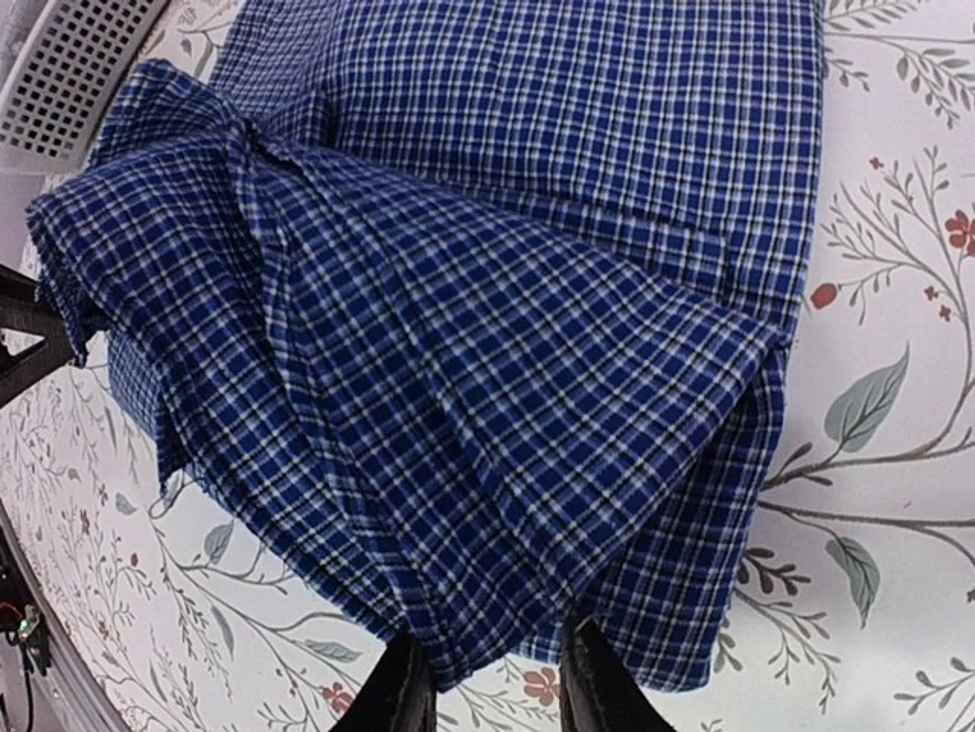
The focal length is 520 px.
[request] Where's the dark blue checked shirt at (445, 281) relative to the claw, left or right?
Options: left | right
[reply] left
[request] distance camera the dark blue checked shirt
Options: 197 millimeters | 104 millimeters | 374 millimeters
[reply] 104 millimeters
